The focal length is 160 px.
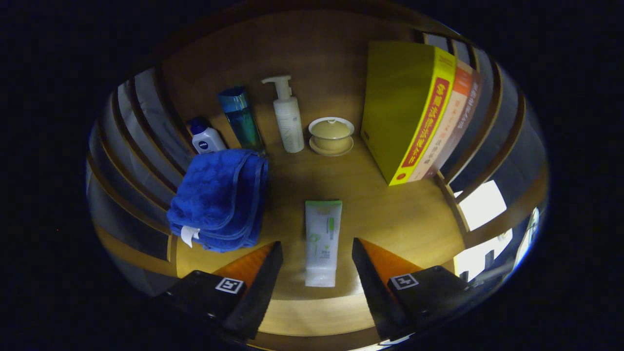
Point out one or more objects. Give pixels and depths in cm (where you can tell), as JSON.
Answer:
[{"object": "folded blue towel", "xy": [219, 197], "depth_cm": 18.0}, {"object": "saucer", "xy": [331, 153], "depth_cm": 29.2}, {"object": "white pump bottle", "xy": [287, 119], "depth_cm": 26.6}, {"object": "blue cap", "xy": [198, 124], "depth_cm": 23.9}, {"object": "green cap", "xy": [322, 243]}, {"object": "teal bottle", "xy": [241, 119], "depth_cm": 24.7}]

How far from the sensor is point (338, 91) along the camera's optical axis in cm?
25.5

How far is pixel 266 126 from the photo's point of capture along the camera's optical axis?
0.30 m

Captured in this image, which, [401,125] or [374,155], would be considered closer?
[401,125]

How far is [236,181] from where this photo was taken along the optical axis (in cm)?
18.9

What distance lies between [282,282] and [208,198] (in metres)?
0.16

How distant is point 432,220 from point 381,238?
9.7cm

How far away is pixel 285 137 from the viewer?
29.5cm

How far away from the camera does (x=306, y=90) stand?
0.25 m

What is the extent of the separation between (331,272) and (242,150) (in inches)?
8.85

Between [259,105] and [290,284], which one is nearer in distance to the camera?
[290,284]

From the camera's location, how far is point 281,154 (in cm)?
31.6

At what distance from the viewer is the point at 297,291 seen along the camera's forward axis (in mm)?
165

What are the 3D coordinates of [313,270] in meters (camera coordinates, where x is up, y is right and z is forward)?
(-0.129, -0.004, 0.174)

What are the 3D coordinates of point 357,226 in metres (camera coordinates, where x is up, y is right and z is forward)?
(-0.072, 0.057, 0.209)

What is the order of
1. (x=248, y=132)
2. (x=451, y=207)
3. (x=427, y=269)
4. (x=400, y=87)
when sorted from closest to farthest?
1. (x=427, y=269)
2. (x=400, y=87)
3. (x=451, y=207)
4. (x=248, y=132)

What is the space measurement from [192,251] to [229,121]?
0.28 m

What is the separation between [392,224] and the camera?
0.20 metres
